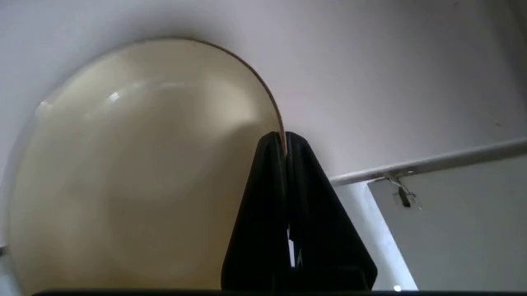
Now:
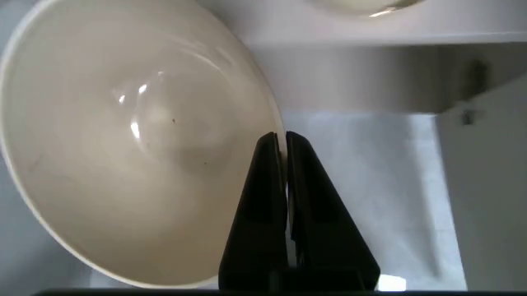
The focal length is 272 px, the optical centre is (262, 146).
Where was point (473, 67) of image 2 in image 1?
hidden
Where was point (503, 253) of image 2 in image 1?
out of view
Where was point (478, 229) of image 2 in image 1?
out of view
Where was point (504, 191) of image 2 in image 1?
out of view
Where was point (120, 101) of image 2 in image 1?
out of view
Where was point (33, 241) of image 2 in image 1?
out of view
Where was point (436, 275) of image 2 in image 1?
out of view
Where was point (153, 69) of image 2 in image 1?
out of view
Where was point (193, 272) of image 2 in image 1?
out of view
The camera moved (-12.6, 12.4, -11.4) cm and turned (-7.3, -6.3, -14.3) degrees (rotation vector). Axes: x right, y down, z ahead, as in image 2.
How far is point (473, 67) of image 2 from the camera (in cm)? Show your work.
Same point in image 1: hidden, so can't triangulate
Depth by eye: about 38.6 cm
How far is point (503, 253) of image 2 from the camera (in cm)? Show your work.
Same point in image 1: out of view, so can't triangulate
Depth by eye: about 36.2 cm
